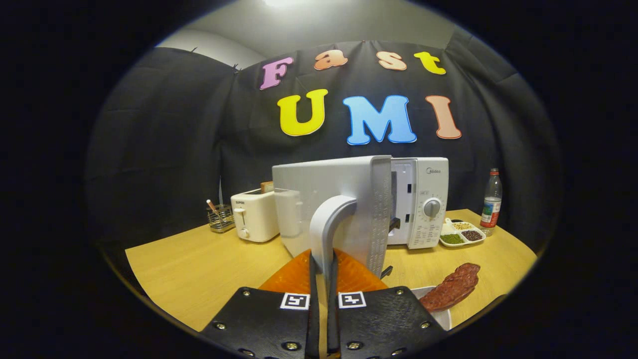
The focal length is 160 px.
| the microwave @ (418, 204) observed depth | 29.3 cm |
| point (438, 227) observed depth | 28.8 cm |
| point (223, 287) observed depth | 21.1 cm |
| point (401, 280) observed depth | 22.8 cm |
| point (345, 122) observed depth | 76.4 cm |
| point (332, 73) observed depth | 75.9 cm |
